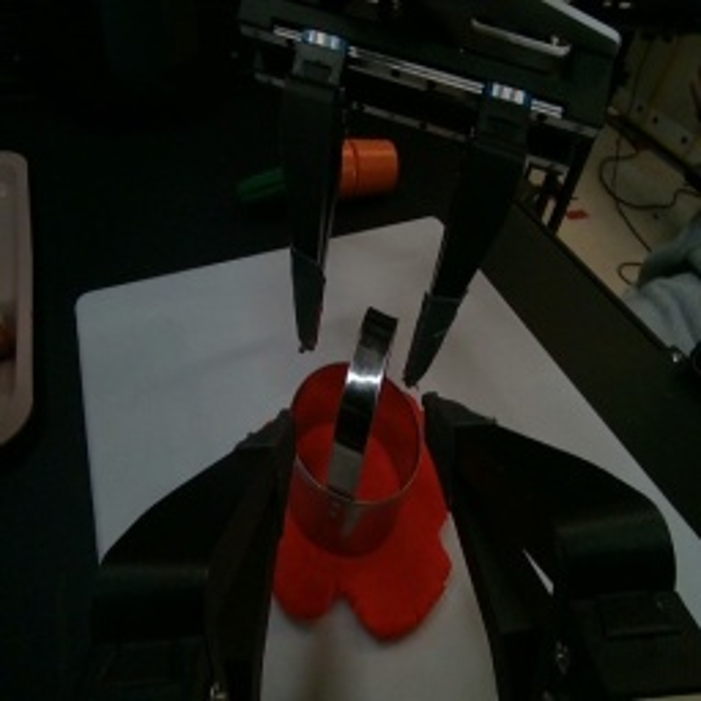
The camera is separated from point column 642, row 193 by 181.6 cm.
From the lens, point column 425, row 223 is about 35.0 cm away.
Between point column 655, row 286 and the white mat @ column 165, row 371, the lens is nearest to the white mat @ column 165, row 371.
